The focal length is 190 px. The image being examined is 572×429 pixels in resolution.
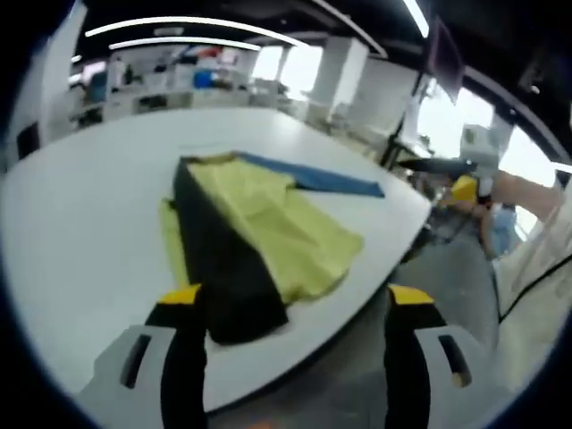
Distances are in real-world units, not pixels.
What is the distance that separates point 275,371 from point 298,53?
7025 mm

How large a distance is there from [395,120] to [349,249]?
495.0cm

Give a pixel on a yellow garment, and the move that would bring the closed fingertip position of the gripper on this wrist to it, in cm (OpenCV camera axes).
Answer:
(277,222), offset (-2.4, -2.7, 18.6)

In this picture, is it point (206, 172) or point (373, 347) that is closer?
point (373, 347)

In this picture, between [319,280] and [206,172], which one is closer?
[319,280]

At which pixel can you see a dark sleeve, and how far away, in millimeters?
(223, 259), 219 millimeters

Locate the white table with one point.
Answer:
(89, 232)

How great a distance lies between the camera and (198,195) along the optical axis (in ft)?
0.970

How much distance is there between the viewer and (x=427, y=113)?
3182 millimetres

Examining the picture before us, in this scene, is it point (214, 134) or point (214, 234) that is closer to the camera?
point (214, 234)

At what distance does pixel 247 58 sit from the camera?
5.803 meters

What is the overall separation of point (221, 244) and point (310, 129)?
2.955 ft

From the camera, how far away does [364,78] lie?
4025 mm

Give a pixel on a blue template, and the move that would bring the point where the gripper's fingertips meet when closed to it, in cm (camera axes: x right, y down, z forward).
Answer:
[335,181], offset (12.0, -12.6, 39.7)

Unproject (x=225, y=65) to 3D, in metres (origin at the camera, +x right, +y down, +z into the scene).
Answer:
(-1.809, -3.806, 3.768)

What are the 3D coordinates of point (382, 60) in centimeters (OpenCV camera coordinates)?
(235.0, -394.1, 348.6)

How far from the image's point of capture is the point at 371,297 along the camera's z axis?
0.828ft

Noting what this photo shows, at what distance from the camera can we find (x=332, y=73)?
11.624ft

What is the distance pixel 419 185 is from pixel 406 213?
5.678ft

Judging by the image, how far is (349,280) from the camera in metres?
0.271

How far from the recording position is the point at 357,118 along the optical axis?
4.597 meters
